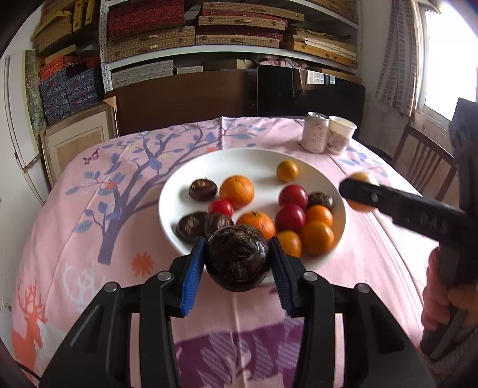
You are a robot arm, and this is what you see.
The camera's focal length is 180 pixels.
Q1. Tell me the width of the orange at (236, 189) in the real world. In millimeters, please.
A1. Roughly 44 mm

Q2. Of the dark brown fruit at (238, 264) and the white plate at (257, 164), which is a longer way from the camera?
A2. The white plate

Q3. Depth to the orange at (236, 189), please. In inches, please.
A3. Roughly 9.2 in

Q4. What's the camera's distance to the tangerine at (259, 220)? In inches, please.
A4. Roughly 7.5 in

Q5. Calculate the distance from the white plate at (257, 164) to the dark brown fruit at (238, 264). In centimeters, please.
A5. Roughly 25.7 cm

